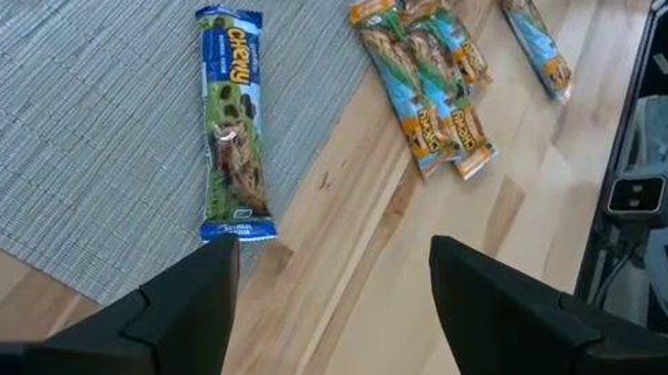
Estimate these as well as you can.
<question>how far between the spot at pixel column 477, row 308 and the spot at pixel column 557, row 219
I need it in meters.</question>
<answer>0.382 m or so.</answer>
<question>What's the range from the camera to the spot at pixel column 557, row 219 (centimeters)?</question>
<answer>Close to 42.4 cm.</answer>
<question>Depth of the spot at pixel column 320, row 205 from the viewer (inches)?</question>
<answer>The spot at pixel column 320, row 205 sits about 10.8 in away.</answer>
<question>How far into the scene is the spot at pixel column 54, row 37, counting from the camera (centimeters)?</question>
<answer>19.8 cm.</answer>
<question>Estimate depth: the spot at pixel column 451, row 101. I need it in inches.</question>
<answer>Close to 13.1 in.</answer>
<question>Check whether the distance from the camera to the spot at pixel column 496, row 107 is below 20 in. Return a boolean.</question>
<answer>True</answer>
